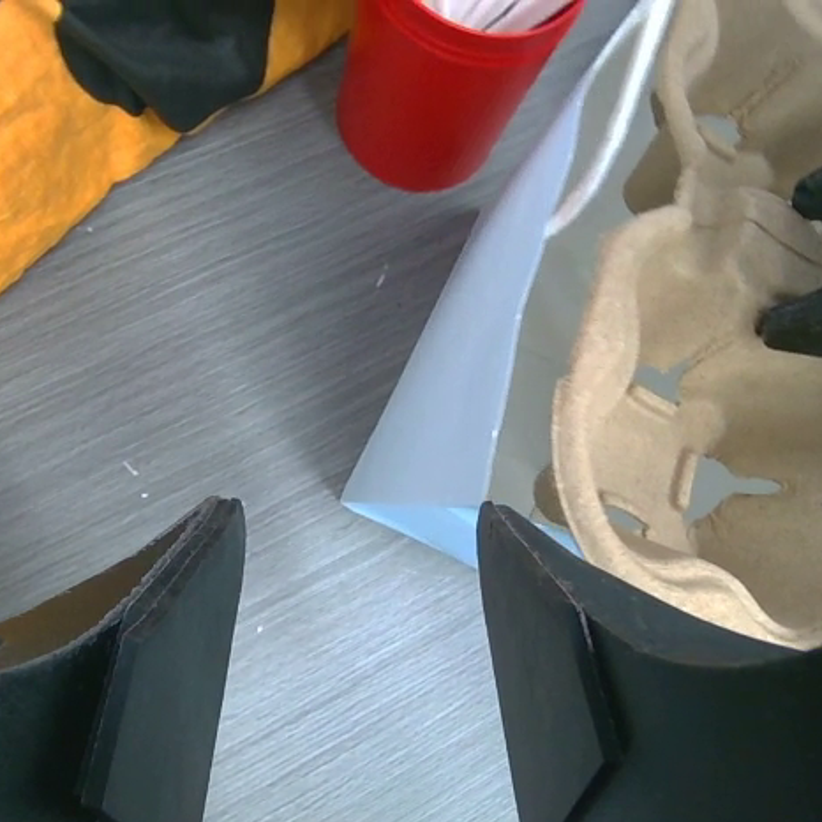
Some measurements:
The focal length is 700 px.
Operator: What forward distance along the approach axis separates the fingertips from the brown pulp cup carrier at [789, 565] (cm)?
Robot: 0.7cm
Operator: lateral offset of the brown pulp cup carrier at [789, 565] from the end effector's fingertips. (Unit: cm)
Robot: Right: 11.5cm
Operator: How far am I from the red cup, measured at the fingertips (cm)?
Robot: 26.4cm
